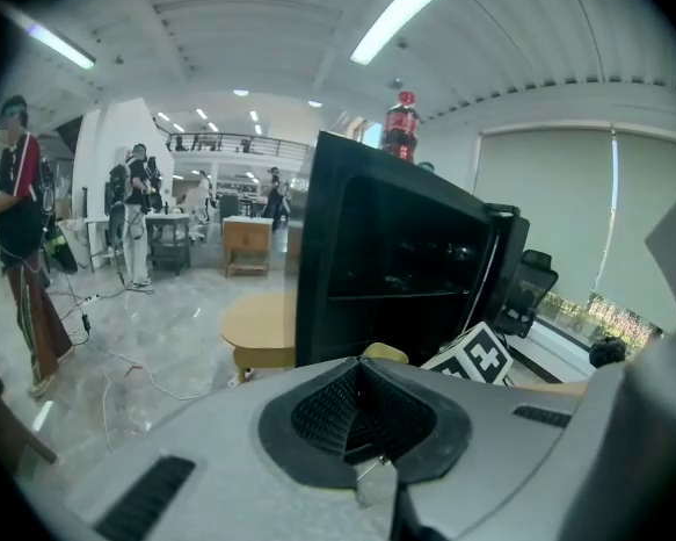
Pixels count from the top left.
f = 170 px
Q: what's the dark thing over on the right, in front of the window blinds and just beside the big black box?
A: an office chair
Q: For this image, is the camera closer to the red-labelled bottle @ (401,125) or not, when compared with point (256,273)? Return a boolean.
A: true
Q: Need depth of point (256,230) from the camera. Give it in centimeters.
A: 204.9 cm
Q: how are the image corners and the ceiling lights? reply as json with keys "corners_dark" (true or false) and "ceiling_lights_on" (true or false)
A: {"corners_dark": true, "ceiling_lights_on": true}
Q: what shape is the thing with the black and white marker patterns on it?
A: a cube
